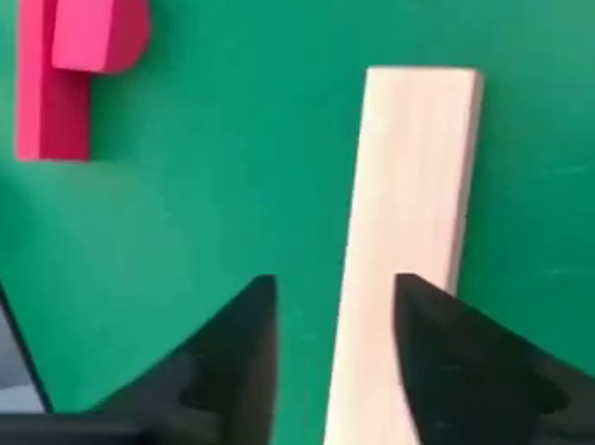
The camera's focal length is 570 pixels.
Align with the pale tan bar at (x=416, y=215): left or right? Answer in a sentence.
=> To line up with the pale tan bar at (x=416, y=215), the gripper must shift right.
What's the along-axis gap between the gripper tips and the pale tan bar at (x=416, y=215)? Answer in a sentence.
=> Ignoring sideways offset, the pale tan bar at (x=416, y=215) is ahead of the fingertips along the tool axis by 53 millimetres.
